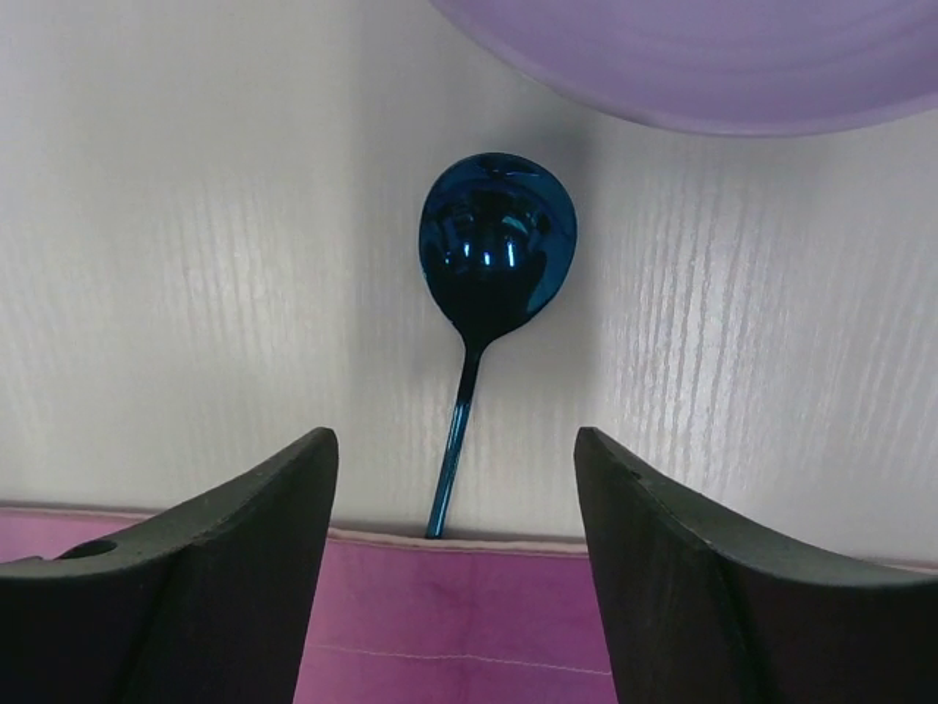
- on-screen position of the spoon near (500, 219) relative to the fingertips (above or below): above
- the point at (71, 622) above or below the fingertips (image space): below
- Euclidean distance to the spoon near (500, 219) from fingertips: 2 in
